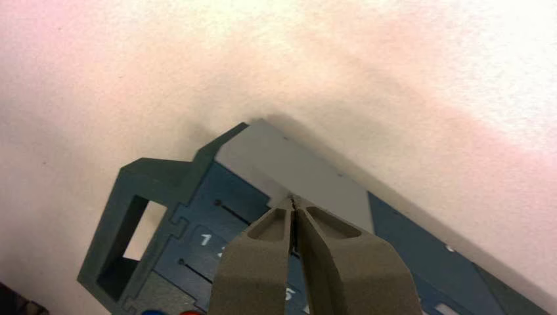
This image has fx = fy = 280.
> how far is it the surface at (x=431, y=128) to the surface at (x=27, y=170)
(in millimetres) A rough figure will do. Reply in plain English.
That's roughly 394 millimeters.
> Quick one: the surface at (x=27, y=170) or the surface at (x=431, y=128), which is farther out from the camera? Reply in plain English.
Looks like the surface at (x=27, y=170).
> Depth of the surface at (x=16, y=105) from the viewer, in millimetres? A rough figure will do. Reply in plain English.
274 millimeters.
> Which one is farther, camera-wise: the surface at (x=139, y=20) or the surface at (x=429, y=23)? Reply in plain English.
The surface at (x=139, y=20), it's more distant.
